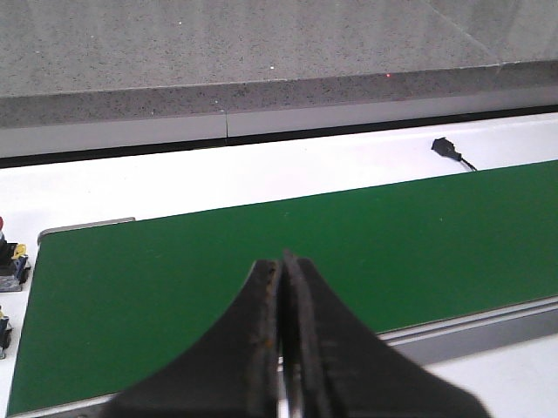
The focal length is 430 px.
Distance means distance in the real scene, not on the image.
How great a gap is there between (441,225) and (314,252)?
123mm

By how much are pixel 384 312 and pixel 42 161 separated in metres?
0.451

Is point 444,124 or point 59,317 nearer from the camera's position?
point 59,317

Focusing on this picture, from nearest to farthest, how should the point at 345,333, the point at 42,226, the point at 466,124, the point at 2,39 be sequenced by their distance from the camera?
1. the point at 345,333
2. the point at 42,226
3. the point at 2,39
4. the point at 466,124

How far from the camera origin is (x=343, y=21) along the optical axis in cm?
67.6

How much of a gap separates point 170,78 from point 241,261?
0.269 metres

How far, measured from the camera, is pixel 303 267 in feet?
0.357

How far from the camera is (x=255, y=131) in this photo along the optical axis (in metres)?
0.585

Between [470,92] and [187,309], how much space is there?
49.9 cm

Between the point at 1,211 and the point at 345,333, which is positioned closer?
the point at 345,333

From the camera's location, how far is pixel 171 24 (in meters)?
0.634

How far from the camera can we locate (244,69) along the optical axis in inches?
21.23

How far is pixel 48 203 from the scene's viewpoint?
0.486 m

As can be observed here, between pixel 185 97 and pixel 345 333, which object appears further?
pixel 185 97

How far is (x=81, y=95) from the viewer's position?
48.5cm

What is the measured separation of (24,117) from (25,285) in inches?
7.80

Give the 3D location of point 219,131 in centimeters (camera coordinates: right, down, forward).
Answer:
(-8.1, -7.7, 57.1)

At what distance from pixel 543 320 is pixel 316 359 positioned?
0.378m

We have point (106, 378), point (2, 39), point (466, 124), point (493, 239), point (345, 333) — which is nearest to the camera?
point (345, 333)

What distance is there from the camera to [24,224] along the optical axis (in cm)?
46.2

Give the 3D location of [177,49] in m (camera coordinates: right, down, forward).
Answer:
(-0.137, -0.188, 0.573)

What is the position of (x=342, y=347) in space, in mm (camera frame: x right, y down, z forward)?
(10, 26, 71)

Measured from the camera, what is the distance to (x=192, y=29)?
2.054 feet
